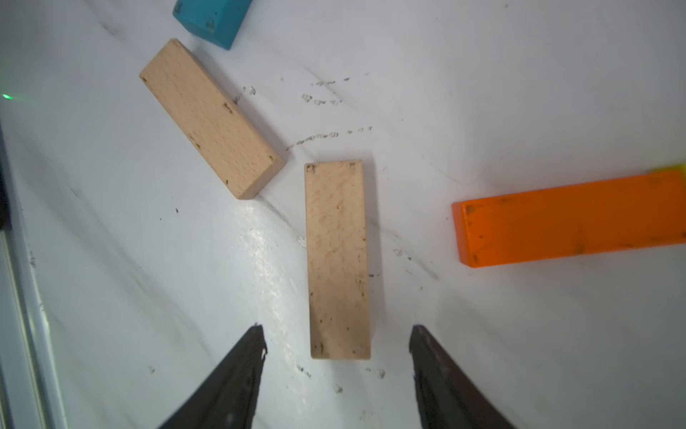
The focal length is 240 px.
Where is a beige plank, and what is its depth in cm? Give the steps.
Position in the image: (338, 260)
Opposite edges: (307, 262), (368, 259)
Size in the image = √((368 - 307)² + (262 - 259)²) = 61 px
Actual size ≈ 2.9 cm
Distance = focal length · actual size / size in the image = 240 · 2.9 / 61 = 11.4 cm
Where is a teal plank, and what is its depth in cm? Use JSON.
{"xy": [211, 16], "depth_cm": 12.6}
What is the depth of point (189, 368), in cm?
13.7
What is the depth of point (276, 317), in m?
0.13
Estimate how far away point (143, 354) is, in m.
0.14
